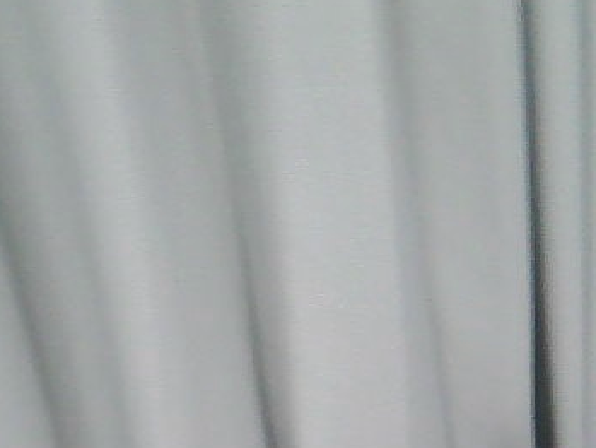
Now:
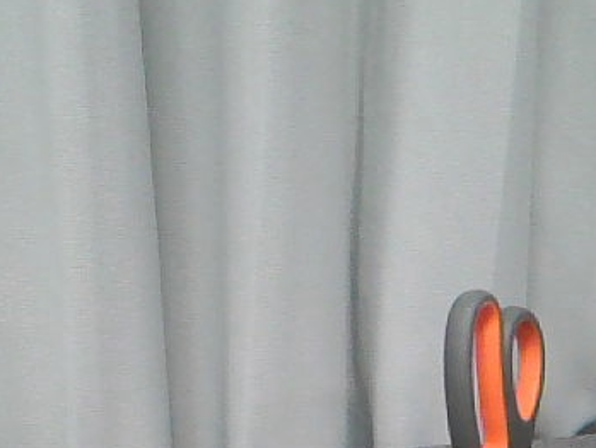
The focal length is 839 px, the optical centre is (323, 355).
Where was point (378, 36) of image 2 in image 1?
[263, 182]
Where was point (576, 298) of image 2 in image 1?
[492, 394]
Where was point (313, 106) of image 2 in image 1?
[206, 262]
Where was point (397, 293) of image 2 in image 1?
[316, 426]
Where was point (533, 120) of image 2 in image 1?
[429, 242]
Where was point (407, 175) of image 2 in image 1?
[311, 312]
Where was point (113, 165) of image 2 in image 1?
[0, 360]
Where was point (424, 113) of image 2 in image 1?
[320, 252]
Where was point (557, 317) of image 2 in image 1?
[477, 414]
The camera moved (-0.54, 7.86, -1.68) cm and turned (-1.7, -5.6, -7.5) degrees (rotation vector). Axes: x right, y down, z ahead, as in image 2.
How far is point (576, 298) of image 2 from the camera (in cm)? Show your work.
In image 1: (492, 394)
Lens distortion: small
Without the rotation = (492, 394) rotated by (1.7, 5.6, 7.5) degrees = (574, 397)
Disparity in y = 397 − 298 = 99 px
Pixels from centre = 397 − 355 = 42 px
Depth = (focal length × move down − pixels from centre × move ahead) ÷ disparity = (839 × 7.86 − 42 × (-1.68)) ÷ 99 = (6594.54 − (-70.56)) ÷ 99 = 6665.1 ÷ 99 = 67.3 cm
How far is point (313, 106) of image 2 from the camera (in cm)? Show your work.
In image 1: (206, 262)
Lens distortion: small
Without the rotation = (206, 262) rotated by (1.7, 5.6, 7.5) degrees = (303, 229)
Disparity in y = 229 − 106 = 123 px
Pixels from centre = 229 − 355 = -126 px
Depth = (focal length × move down − pixels from centre × move ahead) ÷ disparity = (839 × 7.86 − (-126) × (-1.68)) ÷ 123 = (6594.54 − 211.68) ÷ 123 = 6382.86 ÷ 123 = 51.9 cm
